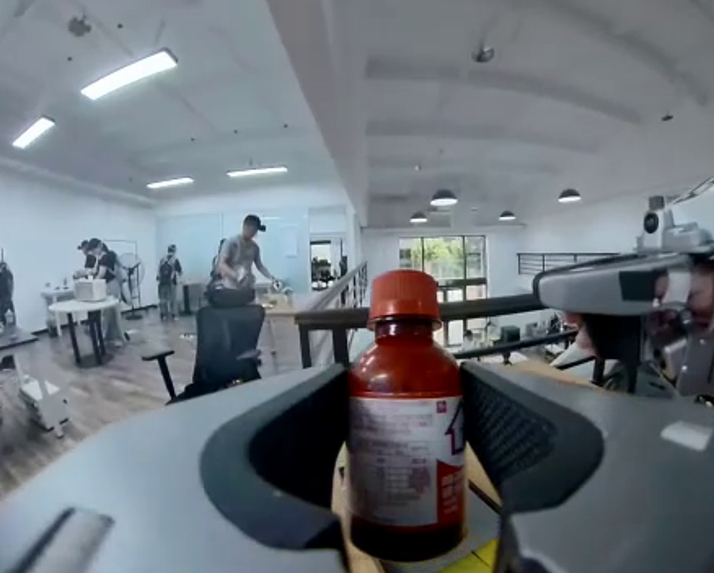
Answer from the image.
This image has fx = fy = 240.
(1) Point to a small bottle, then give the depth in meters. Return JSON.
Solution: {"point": [406, 449], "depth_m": 0.09}
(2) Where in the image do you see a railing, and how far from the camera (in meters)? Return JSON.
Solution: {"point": [502, 309], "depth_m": 0.99}
